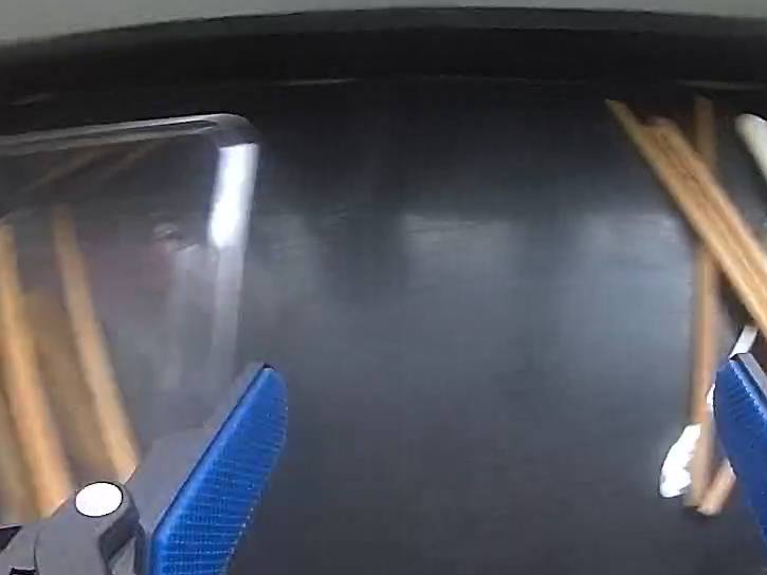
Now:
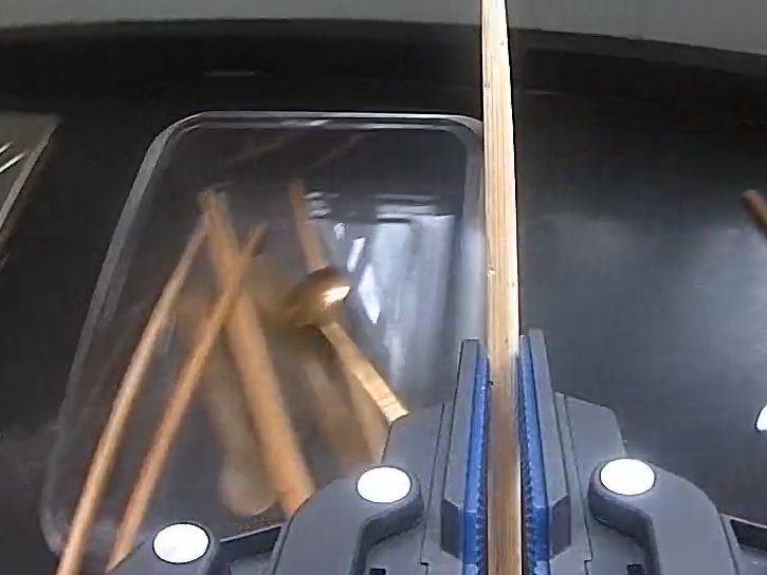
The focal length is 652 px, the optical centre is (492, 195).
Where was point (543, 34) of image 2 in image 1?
[332, 14]
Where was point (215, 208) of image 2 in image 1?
[1, 243]
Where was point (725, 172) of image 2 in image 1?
[546, 147]
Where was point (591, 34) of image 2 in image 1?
[381, 7]
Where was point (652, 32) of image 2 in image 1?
out of view
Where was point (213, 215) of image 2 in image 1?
out of view
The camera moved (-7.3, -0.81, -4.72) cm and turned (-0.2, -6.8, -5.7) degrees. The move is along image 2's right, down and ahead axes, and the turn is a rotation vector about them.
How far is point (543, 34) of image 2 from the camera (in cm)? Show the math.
Same point in image 1: (332, 14)
Lens distortion: too large to triangulate
Depth ≈ 40.6 cm
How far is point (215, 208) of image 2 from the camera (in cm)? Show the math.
Same point in image 1: (1, 243)
Lens distortion: too large to triangulate
Depth ≈ 36.8 cm
